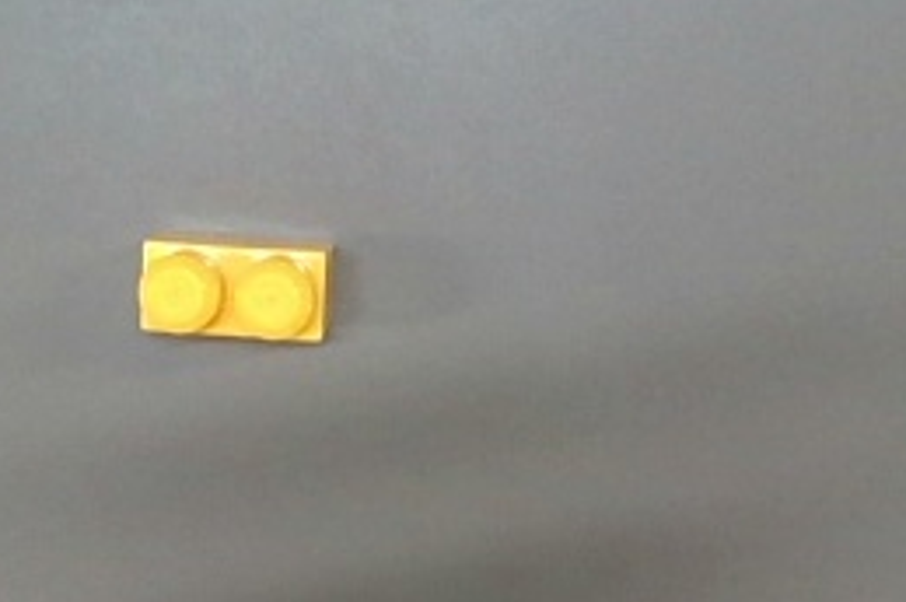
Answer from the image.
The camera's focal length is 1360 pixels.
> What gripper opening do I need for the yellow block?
3.2 cm.
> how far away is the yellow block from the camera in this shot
45.9 cm.
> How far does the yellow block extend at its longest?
6.2 cm.
